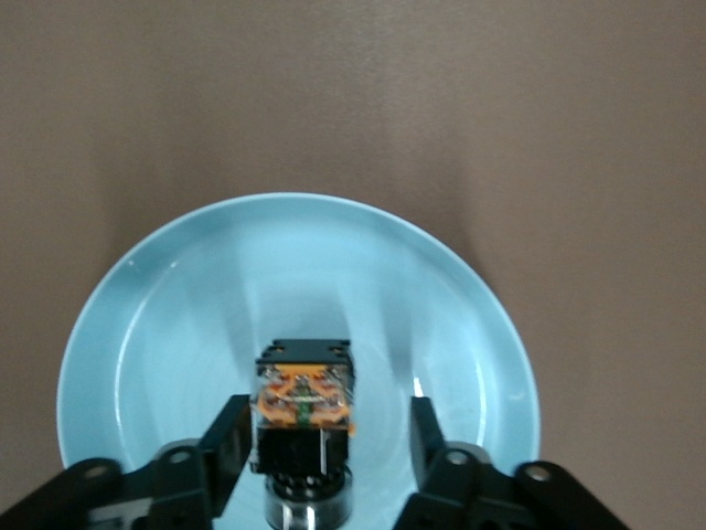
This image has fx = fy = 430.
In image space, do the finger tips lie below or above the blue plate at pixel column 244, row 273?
The finger tips appear below the blue plate at pixel column 244, row 273 in the 2D image.
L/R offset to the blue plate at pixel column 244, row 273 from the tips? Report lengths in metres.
It's 0.035 meters to the left.
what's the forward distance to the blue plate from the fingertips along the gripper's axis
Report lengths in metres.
Close to 0.012 meters.
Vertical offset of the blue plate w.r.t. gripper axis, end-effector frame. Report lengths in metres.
It's 0.060 meters up.
